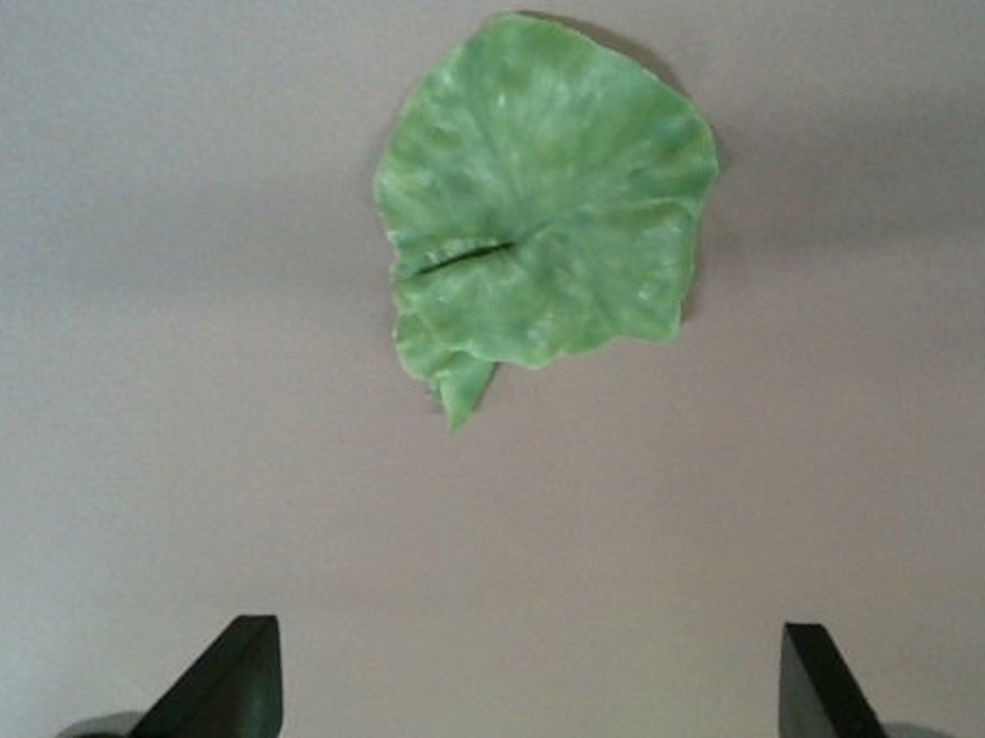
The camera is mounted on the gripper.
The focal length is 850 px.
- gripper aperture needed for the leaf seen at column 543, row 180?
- about 10.9 centimetres
